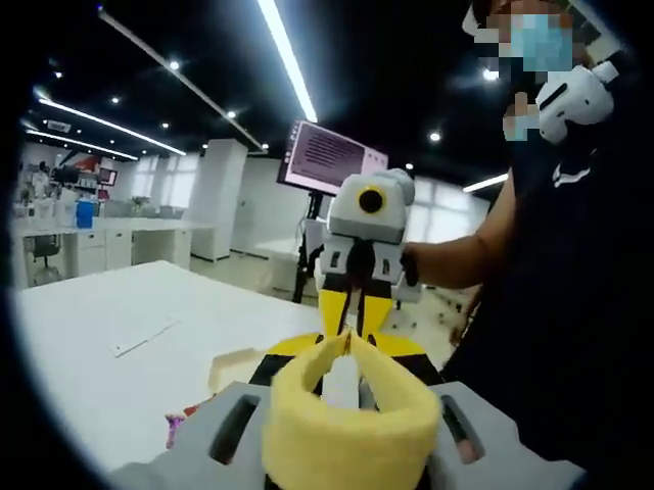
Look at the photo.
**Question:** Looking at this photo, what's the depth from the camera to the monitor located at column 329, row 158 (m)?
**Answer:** roughly 1.02 m

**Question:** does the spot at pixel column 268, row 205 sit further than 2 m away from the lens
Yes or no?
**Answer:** yes

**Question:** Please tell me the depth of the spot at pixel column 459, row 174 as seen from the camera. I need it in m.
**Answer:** roughly 4.38 m

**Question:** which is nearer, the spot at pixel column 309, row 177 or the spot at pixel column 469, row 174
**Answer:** the spot at pixel column 309, row 177

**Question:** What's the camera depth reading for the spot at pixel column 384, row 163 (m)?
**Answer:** roughly 1.21 m

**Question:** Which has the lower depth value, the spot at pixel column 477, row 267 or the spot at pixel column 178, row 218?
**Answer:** the spot at pixel column 477, row 267

